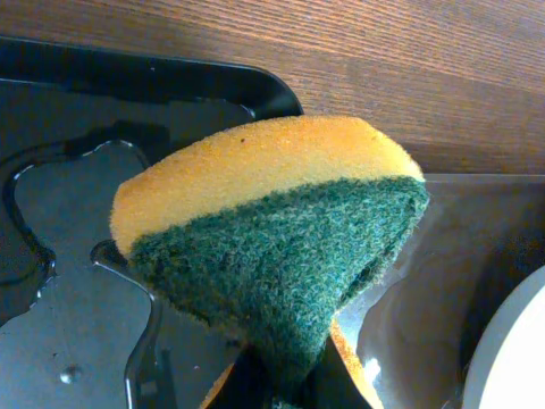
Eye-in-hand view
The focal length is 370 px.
Question: Are the camera and the spot at pixel <360, 180> separated by more than 1 inch?
A. No B. Yes
Answer: B

Question: Figure out the depth difference between the spot at pixel <140, 89> and the closer spot at pixel <235, 175>
A. 10.3 inches B. 3.6 inches C. 5.1 inches D. 7.3 inches
Answer: B

Question: camera to the spot at pixel <519, 82> distance pls
A. 50.8 inches B. 9.5 inches C. 29.1 inches D. 16.6 inches
Answer: B

